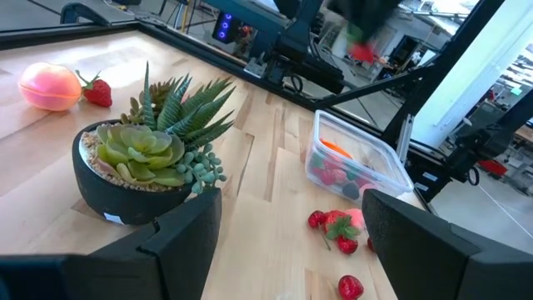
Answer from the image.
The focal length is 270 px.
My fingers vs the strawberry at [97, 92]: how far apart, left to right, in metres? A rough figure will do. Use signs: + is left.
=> 0.22
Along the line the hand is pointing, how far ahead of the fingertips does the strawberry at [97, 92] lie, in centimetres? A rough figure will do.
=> 24
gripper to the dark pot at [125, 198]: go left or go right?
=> left
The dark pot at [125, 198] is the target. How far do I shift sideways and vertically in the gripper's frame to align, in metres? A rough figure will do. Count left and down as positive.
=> 0.11, 0.04
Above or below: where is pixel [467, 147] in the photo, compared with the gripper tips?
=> above
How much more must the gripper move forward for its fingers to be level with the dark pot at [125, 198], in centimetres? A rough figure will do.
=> 6
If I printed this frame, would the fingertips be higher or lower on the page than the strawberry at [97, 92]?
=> lower
